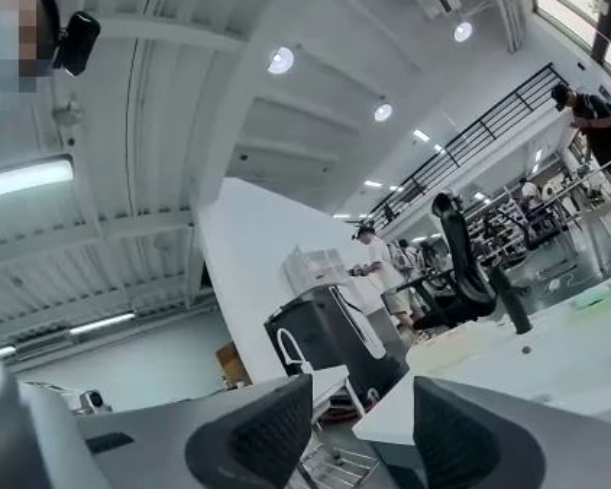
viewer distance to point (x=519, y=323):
0.34m
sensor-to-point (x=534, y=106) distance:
3.14m
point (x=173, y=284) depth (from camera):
3.72m
